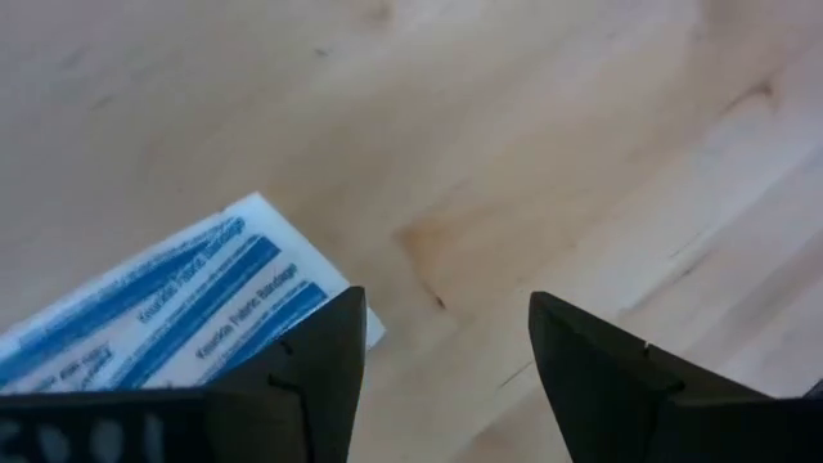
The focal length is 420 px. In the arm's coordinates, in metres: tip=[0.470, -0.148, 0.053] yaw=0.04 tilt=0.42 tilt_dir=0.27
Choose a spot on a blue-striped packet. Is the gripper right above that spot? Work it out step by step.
Blue-striped packet: at (161, 326)
Going straight down, the gripper lands at: (413, 276)
Offset right in the picture: about -0.071 m
Offset up in the picture: about -0.004 m
Picture right, in the arm's axes = (cos(yaw), sin(yaw)) = (cos(0.04), sin(0.04)) = (0.999, 0.040)
Picture up, in the arm's axes = (-sin(yaw), cos(yaw)) = (-0.040, 0.999)
Move = offset right * picture right + offset up * picture up = -0.071 * (0.999, 0.040) + (-0.004) * (-0.040, 0.999) = (-0.071, -0.007) m
New position = tip + move = (0.470, -0.148) + (-0.071, -0.007) = (0.399, -0.155) m
Distance to move = sqrt((-0.071)^2 + (-0.007)^2) = 0.071 m
Lined up (within 0.02 m)? 0.071 >= 0.02, so no
